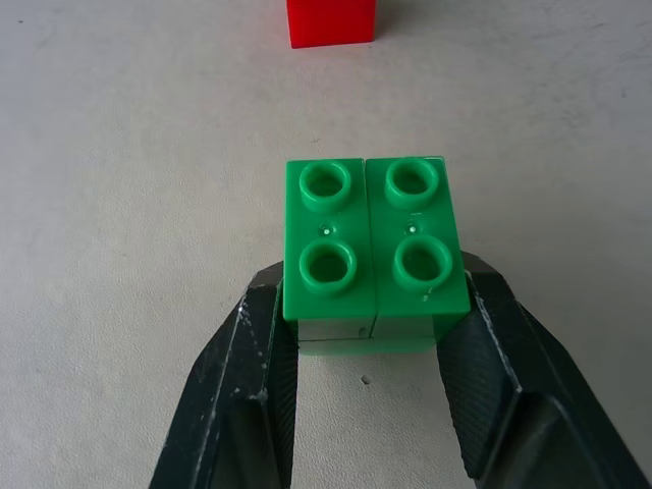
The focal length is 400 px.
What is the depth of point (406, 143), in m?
0.129
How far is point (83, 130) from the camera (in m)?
0.141
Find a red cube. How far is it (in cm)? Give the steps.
Pixel: (320, 22)
Edges: (288, 23), (374, 23)
Span in pixels = 374 - 288 = 86 px
Actual span ≈ 3.1 cm
Depth = focal length * actual span / span in pixels = 400 * 3.1 / 86 = 14.4 cm
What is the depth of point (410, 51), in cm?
14.5
